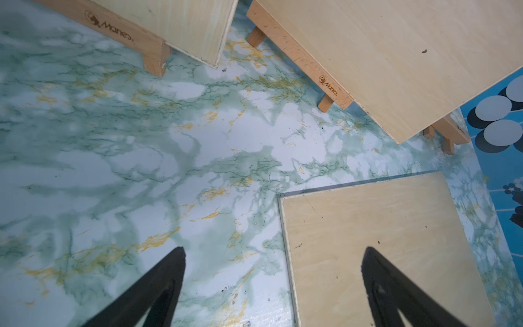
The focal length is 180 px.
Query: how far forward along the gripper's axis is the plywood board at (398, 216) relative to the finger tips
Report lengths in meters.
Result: 0.186
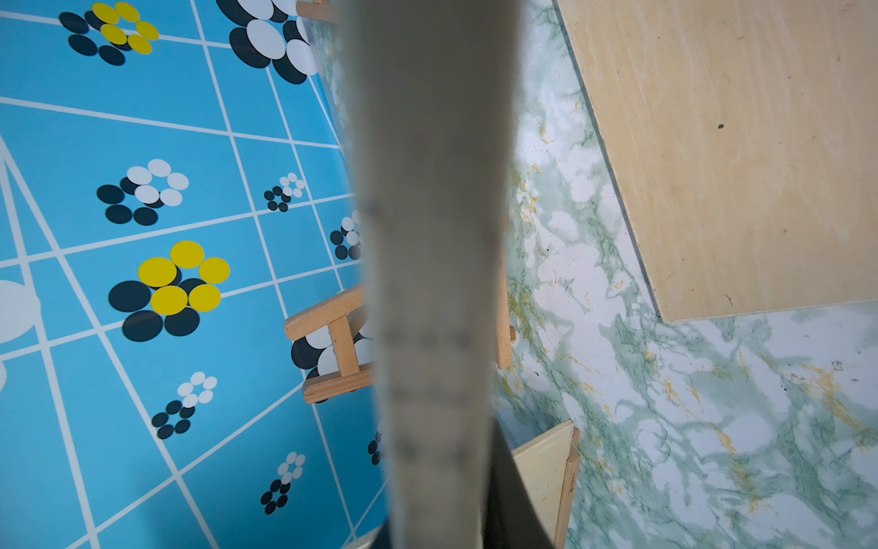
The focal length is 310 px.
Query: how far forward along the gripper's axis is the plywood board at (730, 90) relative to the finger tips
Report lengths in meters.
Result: 0.216
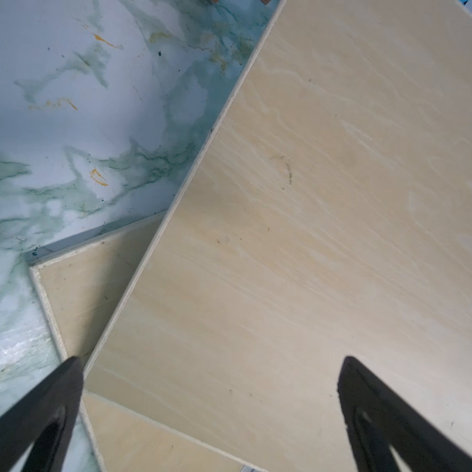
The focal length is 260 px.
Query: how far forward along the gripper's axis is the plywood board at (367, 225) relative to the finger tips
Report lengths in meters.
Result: 0.101
